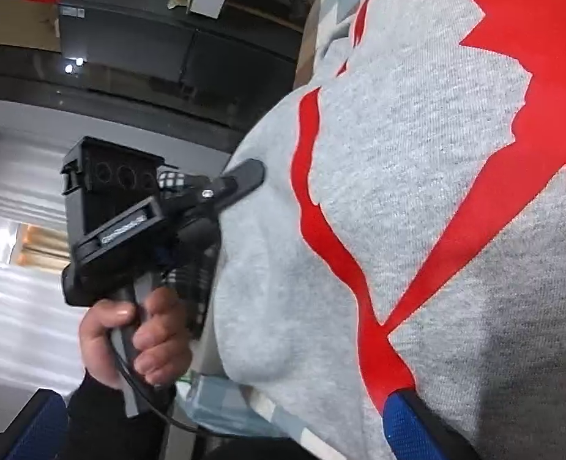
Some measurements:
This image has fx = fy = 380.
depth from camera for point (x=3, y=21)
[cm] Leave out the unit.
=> 171.7
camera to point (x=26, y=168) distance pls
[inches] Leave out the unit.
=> 115.7
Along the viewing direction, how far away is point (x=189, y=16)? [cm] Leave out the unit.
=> 164.4
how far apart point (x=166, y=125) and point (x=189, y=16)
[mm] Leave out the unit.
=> 1265
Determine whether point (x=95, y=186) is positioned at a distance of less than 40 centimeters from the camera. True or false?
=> True
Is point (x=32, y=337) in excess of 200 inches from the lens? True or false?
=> False
